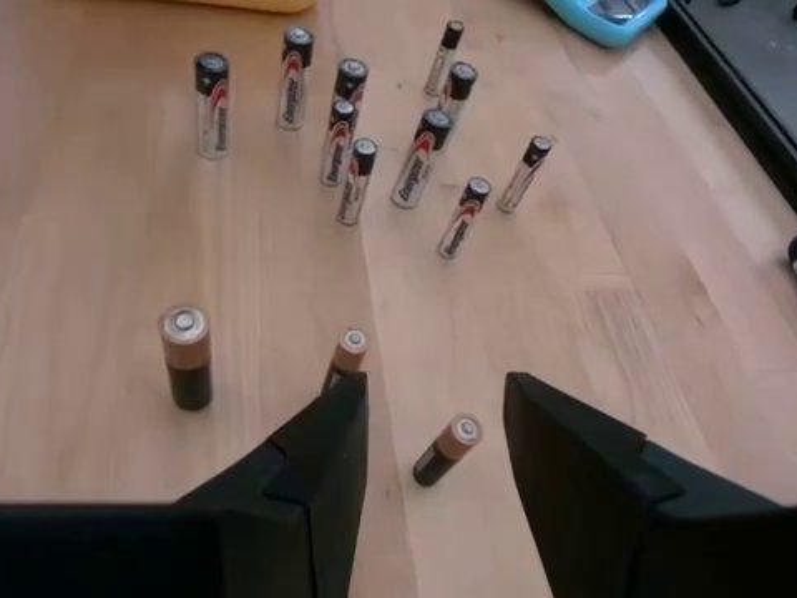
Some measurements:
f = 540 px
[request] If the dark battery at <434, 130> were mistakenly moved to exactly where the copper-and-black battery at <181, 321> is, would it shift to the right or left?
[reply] Left.
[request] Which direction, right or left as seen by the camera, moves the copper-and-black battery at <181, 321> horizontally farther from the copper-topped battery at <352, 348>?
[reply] Left.
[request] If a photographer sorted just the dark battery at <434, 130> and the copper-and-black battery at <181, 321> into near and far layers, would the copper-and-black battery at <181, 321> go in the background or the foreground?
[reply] The foreground.
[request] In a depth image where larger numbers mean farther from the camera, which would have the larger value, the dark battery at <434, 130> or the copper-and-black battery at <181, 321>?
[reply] The dark battery.
